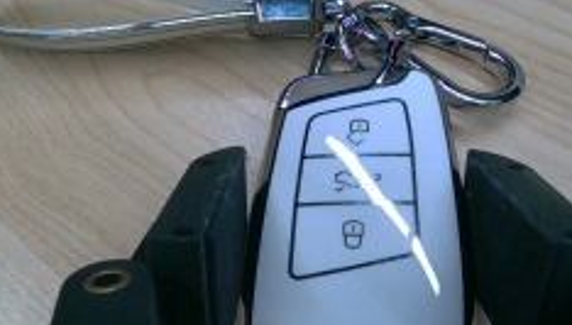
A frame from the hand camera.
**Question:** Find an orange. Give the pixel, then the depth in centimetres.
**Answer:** no orange visible

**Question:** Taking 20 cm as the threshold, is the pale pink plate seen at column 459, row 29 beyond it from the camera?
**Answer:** pale pink plate not found

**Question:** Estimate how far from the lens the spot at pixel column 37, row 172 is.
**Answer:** 12 cm

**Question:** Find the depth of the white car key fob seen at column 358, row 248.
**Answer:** 8 cm

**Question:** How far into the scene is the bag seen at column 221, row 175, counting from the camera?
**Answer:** not visible

